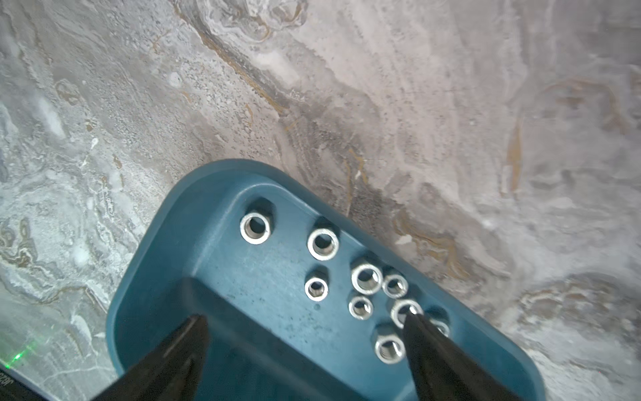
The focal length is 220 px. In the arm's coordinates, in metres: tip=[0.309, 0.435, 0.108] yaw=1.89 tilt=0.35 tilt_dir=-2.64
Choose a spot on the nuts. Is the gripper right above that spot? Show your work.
Nuts: pixel (322, 243)
Going straight down, the gripper lands at: (316, 254)
Offset right in the image ≈ 0.005 m
Offset up in the image ≈ 0.005 m
Image right, in the arm's axes = (cos(yaw), sin(yaw)) = (cos(1.89), sin(1.89)) = (-0.314, 0.949)
Image up, in the arm's axes = (-sin(yaw), cos(yaw)) = (-0.949, -0.314)
Move = offset right × image right + offset up × image up = 0.005 × (-0.314, 0.949) + 0.005 × (-0.949, -0.314) = (-0.006, 0.003) m
Goal = tip + move = (0.309, 0.435) + (-0.006, 0.003) = (0.303, 0.438) m
Distance to move = √((-0.006)² + 0.003²) = 0.007 m
Lined up (within 0.02 m)? 0.007 < 0.02, so yes
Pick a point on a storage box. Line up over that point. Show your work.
Storage box: pixel (145, 243)
Going straight down, the gripper lands at: (316, 254)
Offset right in the image ≈ -0.091 m
Offset up in the image ≈ 0.023 m
Image right, in the arm's axes = (cos(yaw), sin(yaw)) = (cos(1.89), sin(1.89)) = (-0.314, 0.949)
Image up, in the arm's axes = (-sin(yaw), cos(yaw)) = (-0.949, -0.314)
Move = offset right × image right + offset up × image up = -0.091 × (-0.314, 0.949) + 0.023 × (-0.949, -0.314) = (0.007, -0.094) m
Goal = tip + move = (0.309, 0.435) + (0.007, -0.094) = (0.316, 0.341) m
Distance to move = √(0.007² + (-0.094)²) = 0.094 m
Lined up already (within 0.02 m)? 0.094 ≥ 0.02, so no
